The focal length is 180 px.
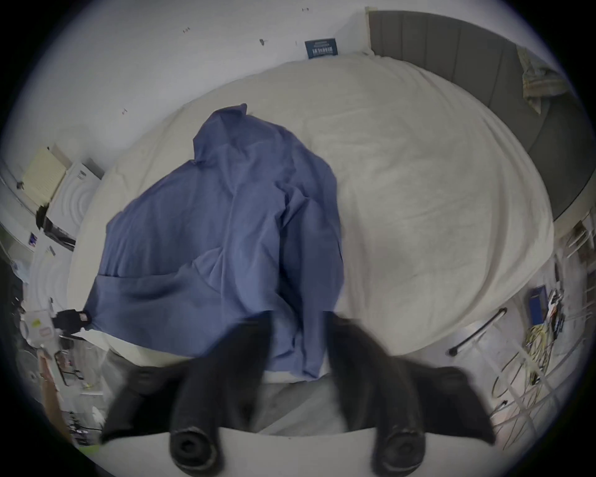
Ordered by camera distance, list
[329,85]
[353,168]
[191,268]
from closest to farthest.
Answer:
[191,268]
[353,168]
[329,85]

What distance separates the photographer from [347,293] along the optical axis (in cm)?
17.8

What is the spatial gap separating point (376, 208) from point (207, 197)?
0.808 feet

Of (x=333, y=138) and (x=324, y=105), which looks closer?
(x=333, y=138)

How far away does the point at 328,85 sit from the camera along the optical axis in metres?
0.361

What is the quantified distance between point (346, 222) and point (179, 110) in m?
1.112

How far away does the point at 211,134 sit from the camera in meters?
0.279

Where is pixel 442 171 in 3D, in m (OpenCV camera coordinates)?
(0.224, -0.104, 0.201)

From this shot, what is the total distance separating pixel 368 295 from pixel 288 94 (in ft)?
1.681

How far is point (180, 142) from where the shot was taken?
0.409 meters

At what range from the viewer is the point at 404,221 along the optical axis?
19.2 centimetres

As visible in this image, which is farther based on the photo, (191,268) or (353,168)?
(353,168)

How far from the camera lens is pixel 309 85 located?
385 millimetres

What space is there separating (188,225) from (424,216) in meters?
0.333

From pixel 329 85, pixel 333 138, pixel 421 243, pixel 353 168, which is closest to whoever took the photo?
pixel 421 243

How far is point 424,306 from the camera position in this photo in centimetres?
15.3

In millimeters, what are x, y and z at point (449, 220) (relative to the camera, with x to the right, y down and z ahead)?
(201, -24, 177)

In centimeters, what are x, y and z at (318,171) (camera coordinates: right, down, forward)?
(2.8, -9.3, 23.5)

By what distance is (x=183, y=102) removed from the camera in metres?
0.725

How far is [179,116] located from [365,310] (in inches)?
39.49

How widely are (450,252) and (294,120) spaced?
356mm

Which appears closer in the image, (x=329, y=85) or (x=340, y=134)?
(x=340, y=134)

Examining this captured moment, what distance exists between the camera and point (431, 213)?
0.611ft
